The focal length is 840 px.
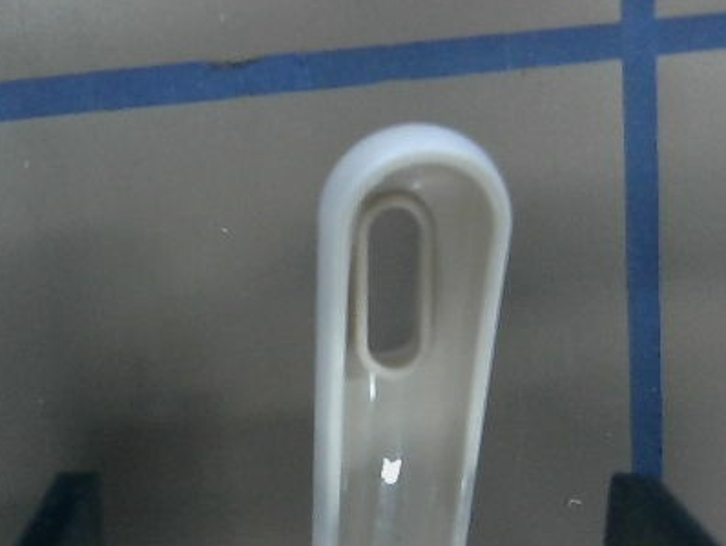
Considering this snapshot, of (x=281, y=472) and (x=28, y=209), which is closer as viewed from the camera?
(x=28, y=209)

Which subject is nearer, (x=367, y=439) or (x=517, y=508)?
(x=367, y=439)

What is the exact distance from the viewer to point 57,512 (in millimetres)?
124

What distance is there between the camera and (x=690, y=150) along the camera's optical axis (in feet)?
0.806

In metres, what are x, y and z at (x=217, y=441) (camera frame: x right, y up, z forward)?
(-0.041, -0.047, 0.233)

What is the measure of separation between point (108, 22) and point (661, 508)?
0.170 metres

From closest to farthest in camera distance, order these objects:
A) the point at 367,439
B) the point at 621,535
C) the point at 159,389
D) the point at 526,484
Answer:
the point at 621,535, the point at 367,439, the point at 159,389, the point at 526,484

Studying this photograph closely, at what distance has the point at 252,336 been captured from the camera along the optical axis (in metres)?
0.231

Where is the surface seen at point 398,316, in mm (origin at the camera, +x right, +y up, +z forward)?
(10, -12, 237)

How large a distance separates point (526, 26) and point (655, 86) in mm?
41

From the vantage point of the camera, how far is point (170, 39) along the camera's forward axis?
21.7 centimetres

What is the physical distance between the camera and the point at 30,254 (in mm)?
218

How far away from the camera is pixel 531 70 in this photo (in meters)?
0.235

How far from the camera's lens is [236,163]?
0.736 ft

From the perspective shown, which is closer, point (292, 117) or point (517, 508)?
point (292, 117)

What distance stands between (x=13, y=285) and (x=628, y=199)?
17.1 cm

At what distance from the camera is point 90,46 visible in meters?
0.214

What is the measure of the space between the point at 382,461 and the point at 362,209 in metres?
0.062

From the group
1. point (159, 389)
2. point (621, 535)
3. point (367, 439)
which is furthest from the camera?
point (159, 389)

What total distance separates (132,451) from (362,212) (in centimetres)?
9.5

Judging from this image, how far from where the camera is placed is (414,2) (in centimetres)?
22.7

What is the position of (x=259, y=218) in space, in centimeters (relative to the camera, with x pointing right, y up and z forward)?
(-2.8, 1.5, 22.7)

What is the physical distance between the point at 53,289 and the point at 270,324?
0.194 feet
